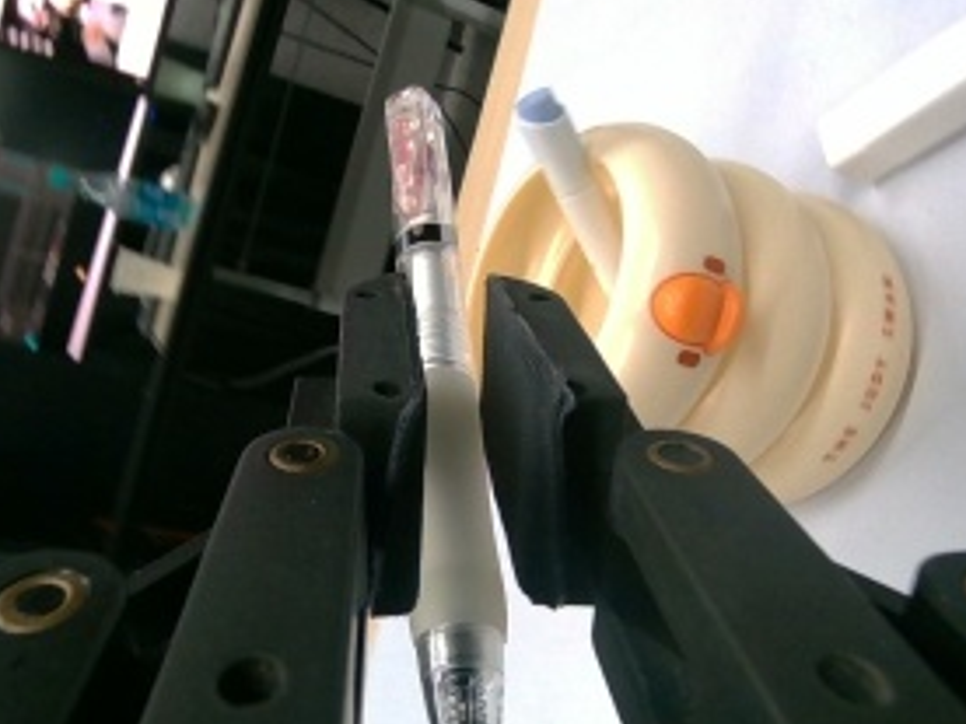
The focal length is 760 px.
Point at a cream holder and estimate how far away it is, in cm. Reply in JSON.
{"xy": [754, 327], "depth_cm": 18.5}
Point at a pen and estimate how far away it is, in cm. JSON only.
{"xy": [460, 620], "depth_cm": 8.9}
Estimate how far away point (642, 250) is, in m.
0.179
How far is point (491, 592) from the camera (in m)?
0.092
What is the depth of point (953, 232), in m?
0.209
